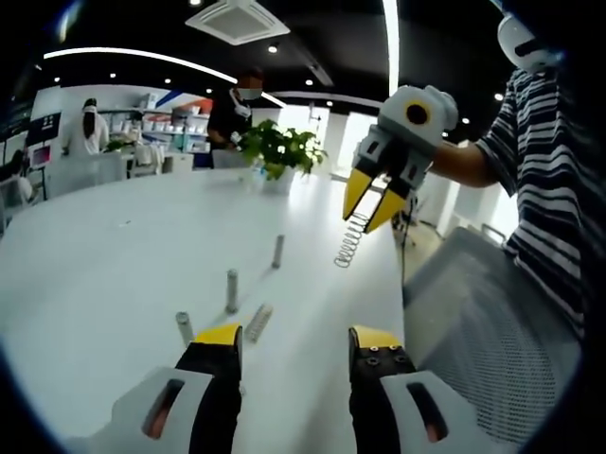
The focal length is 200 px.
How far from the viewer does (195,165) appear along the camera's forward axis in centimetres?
368.0

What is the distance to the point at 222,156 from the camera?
4.295 feet

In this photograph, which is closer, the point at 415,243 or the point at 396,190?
the point at 396,190

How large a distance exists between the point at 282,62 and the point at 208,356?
4.712 metres

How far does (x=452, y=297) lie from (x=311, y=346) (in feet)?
0.753

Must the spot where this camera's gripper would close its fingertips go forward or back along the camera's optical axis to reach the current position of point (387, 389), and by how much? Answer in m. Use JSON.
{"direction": "back", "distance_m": 0.066}

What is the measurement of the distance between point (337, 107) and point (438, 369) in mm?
5591

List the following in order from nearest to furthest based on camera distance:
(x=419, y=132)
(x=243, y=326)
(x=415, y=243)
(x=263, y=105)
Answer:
(x=419, y=132)
(x=243, y=326)
(x=415, y=243)
(x=263, y=105)

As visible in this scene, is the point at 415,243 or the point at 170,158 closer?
the point at 170,158

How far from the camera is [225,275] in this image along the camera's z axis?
0.284m

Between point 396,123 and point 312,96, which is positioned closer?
point 396,123

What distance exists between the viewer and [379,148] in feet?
0.605

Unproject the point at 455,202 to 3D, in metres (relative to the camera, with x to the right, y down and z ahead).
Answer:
(3.672, -0.749, 3.612)

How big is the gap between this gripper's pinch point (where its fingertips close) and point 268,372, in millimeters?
92

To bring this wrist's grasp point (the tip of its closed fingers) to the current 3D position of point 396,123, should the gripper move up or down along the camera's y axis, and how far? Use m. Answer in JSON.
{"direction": "up", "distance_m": 0.179}

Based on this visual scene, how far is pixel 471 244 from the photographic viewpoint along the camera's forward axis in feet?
0.806

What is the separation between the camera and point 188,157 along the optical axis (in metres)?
2.706

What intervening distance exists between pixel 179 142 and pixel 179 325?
4.342m

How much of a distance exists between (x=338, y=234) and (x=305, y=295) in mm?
295

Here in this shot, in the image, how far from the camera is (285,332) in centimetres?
21.2

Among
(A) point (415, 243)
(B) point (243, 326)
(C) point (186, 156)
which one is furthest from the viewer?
(A) point (415, 243)

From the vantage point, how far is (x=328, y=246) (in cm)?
45.9

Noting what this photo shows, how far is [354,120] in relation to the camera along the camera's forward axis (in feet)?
14.344

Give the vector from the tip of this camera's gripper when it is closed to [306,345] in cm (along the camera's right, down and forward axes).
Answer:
(0.4, 6.5, 8.4)

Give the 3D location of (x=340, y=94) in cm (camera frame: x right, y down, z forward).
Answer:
(98.2, -337.4, 387.5)

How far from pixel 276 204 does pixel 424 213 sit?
4.769 metres

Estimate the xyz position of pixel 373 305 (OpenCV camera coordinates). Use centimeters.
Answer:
(11.6, 11.0, 28.6)
